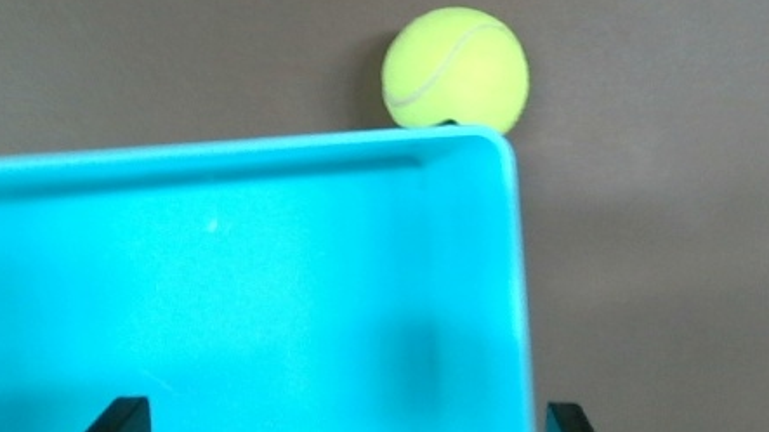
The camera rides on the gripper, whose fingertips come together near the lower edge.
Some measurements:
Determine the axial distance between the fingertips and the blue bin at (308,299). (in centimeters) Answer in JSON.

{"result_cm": 16.6}

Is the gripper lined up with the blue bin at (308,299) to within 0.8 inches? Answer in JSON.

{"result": false}

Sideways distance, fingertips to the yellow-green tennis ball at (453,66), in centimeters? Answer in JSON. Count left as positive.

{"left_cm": -3.7}

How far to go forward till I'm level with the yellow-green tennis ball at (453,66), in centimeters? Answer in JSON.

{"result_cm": 14.5}

